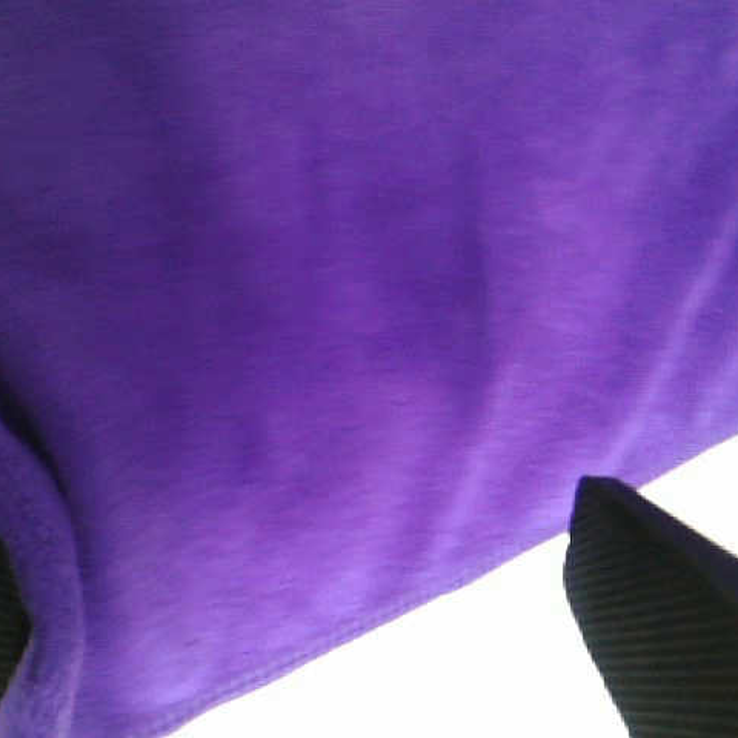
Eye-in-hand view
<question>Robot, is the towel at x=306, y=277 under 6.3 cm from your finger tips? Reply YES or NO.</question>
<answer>YES</answer>
